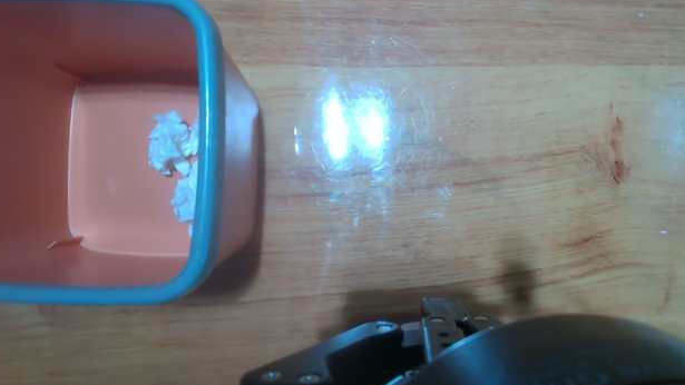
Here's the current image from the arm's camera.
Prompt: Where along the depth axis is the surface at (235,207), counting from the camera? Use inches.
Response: I'd say 12.6 inches.

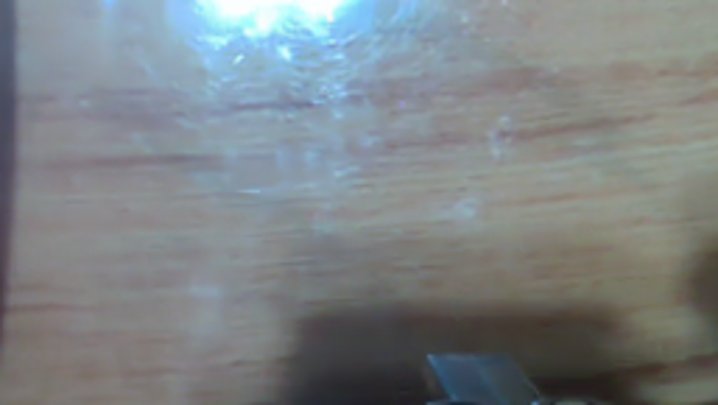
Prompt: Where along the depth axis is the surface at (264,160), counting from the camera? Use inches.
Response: I'd say 15.2 inches.

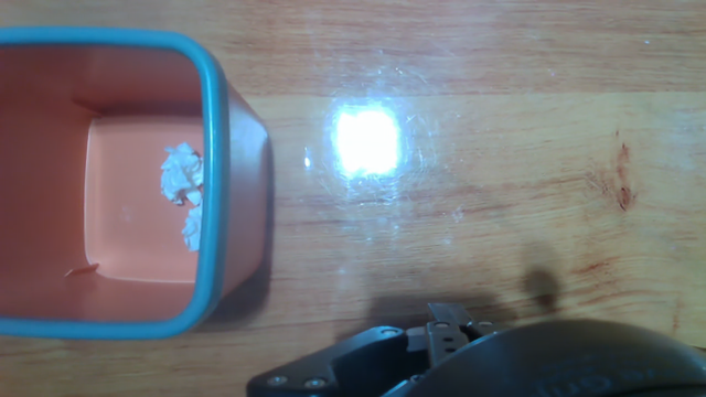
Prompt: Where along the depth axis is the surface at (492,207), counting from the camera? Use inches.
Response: I'd say 15.5 inches.

